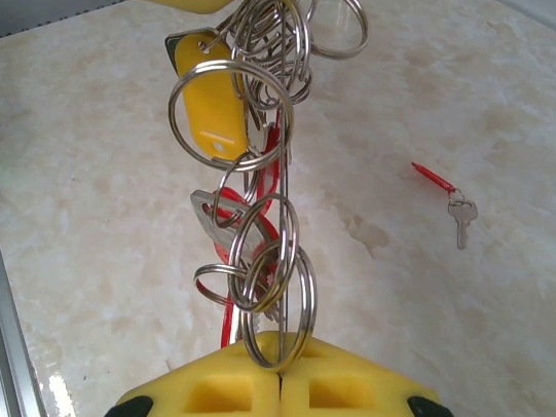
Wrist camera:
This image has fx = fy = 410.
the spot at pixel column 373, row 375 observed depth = 3 inches
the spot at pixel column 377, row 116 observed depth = 17 inches
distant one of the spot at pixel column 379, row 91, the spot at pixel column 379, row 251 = The spot at pixel column 379, row 91
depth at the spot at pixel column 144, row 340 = 12 inches
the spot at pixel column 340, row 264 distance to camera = 13 inches
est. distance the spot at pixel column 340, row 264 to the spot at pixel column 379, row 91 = 9 inches
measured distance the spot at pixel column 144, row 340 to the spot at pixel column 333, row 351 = 10 inches
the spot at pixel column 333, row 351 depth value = 3 inches
